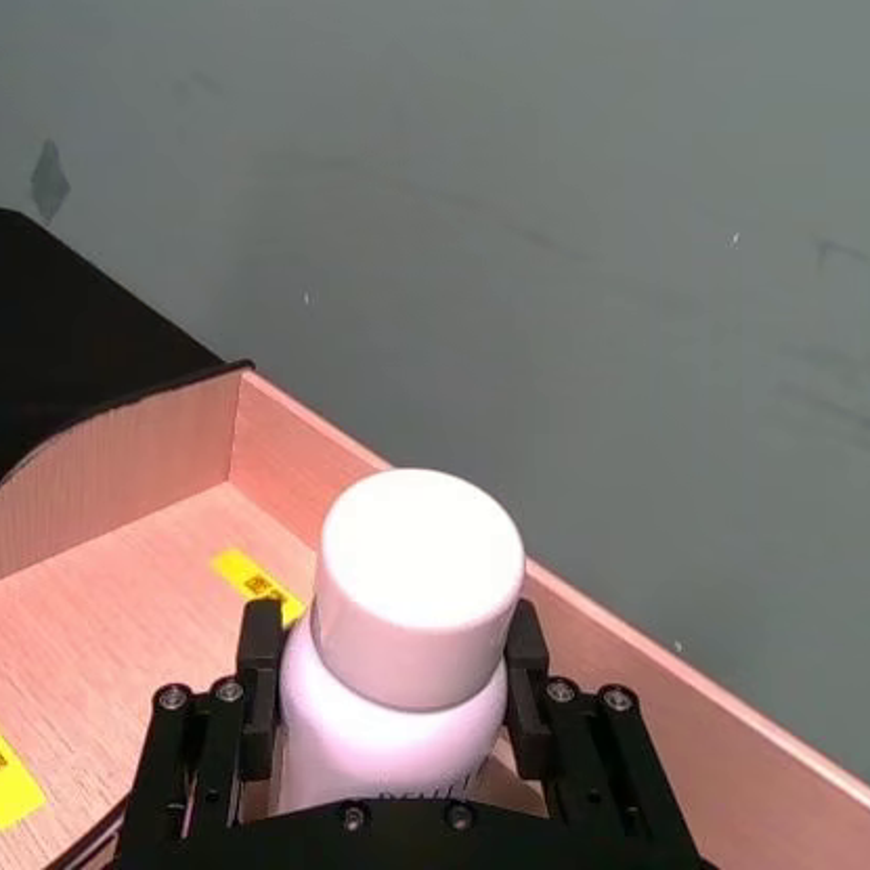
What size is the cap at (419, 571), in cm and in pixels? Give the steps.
Real size ≈ 3.9 cm
Opposite edges: (400, 708), (434, 473)
Apparent size = √((434 − 400)² + (708 − 473)²) = 237 px
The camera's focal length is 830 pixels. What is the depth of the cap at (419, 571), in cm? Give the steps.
Distance from the camera = focal length × real size / apparent size = 830 × 3.9 / 237 = 13.7 cm
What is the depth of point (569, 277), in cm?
39.9
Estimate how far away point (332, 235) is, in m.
0.505
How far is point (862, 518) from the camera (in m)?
0.332
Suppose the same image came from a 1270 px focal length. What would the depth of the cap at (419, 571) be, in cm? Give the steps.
Distance from the camera = focal length × real size / apparent size = 1270 × 3.9 / 237 = 20.9 cm
